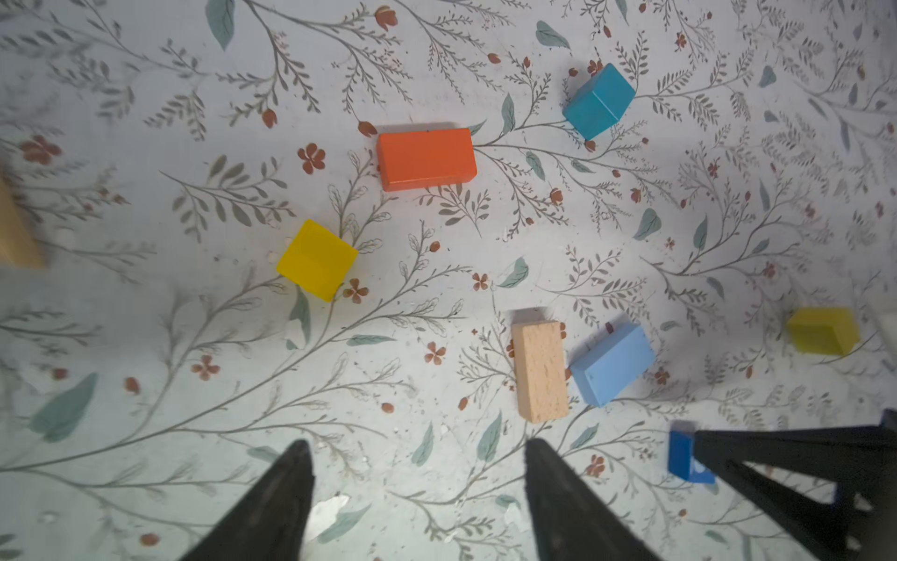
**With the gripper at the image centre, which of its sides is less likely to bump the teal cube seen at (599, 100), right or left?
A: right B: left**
B

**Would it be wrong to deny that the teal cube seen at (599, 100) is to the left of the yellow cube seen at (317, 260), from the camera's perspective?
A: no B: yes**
A

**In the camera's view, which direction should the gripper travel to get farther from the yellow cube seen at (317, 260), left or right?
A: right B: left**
A

